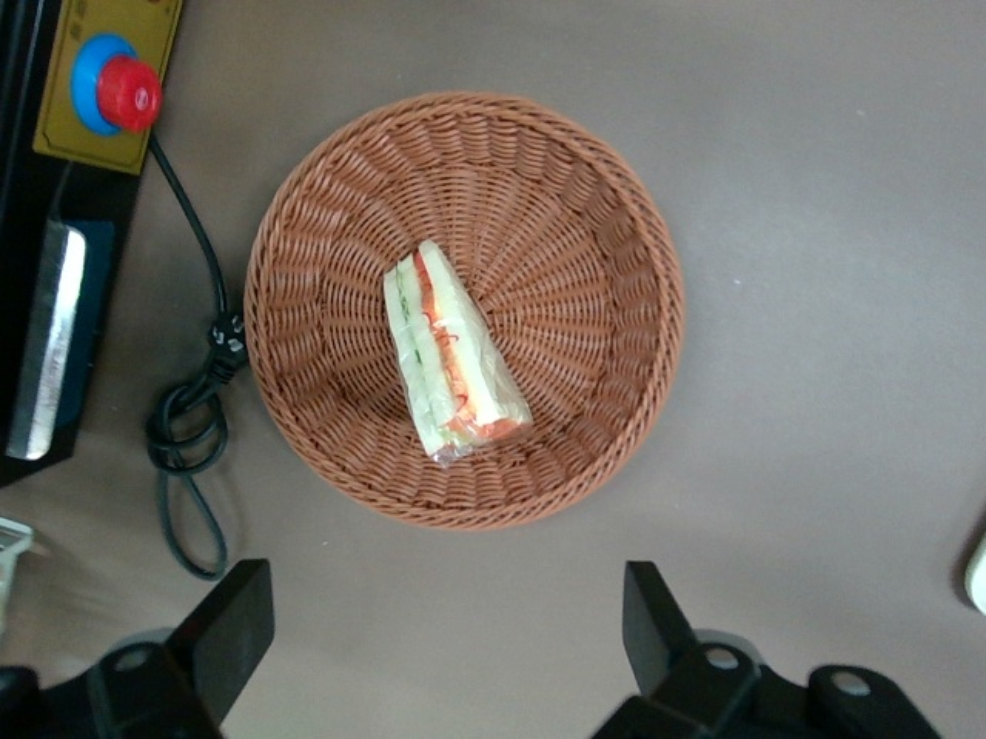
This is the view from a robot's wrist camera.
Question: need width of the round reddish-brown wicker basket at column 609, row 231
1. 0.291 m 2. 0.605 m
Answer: 1. 0.291 m

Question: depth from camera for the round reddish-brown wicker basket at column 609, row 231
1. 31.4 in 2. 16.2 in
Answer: 2. 16.2 in

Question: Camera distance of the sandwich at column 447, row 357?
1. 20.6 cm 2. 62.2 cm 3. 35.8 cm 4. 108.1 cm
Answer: 3. 35.8 cm

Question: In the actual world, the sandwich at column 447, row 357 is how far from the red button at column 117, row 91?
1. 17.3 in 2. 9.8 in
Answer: 2. 9.8 in

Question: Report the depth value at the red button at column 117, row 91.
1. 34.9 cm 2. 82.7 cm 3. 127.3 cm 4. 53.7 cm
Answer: 1. 34.9 cm

